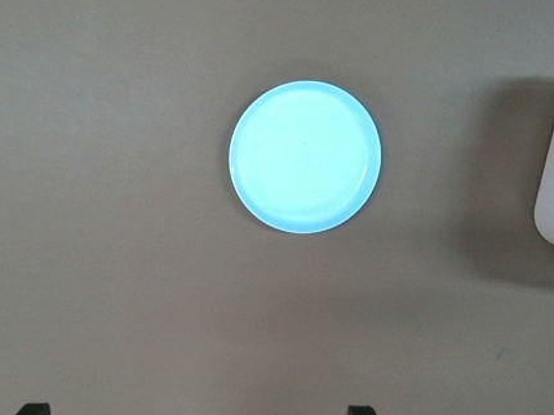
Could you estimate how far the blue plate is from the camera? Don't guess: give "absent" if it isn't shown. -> 638mm.
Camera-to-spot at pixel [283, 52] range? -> 630mm.
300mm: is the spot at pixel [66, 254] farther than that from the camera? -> Yes.
